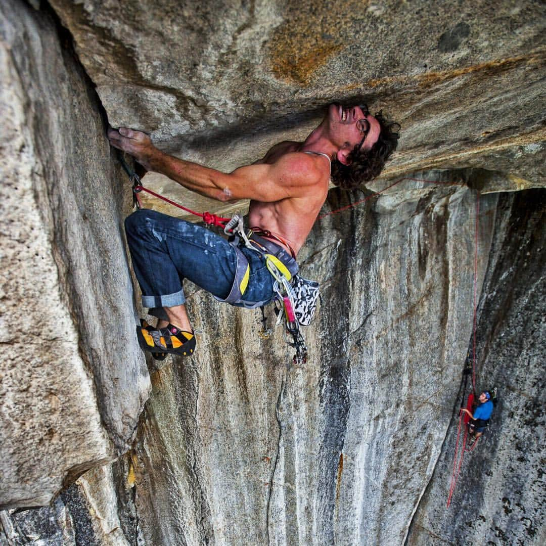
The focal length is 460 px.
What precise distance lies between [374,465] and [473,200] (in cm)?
306

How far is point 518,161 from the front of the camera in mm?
3809

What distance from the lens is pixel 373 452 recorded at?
5.12 m

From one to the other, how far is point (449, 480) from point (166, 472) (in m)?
3.43

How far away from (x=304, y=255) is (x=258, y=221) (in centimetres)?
137

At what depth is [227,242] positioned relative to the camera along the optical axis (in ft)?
8.76

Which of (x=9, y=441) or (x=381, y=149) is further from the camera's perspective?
(x=381, y=149)

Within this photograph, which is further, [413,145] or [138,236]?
[413,145]

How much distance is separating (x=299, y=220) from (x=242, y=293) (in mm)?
581

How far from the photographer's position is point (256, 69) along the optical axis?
2.13 meters

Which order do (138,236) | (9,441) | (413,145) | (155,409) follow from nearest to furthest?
(9,441)
(138,236)
(413,145)
(155,409)

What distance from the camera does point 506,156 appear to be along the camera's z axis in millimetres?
3777

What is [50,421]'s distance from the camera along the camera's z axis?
211cm

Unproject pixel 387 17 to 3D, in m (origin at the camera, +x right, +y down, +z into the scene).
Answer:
(0.48, -1.07, 1.94)

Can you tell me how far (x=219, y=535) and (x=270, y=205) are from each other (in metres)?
3.48

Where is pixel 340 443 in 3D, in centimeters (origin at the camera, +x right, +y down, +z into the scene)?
(72, 180, 490)

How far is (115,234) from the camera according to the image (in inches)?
96.7

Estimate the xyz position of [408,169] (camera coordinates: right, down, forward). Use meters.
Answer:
(1.13, -0.87, 3.89)

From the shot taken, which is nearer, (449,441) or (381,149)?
(381,149)

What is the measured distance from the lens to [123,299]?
8.36 ft

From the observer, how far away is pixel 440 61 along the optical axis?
223cm

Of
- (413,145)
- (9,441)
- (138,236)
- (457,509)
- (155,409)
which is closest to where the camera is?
(9,441)

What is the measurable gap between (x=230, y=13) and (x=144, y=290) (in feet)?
4.94
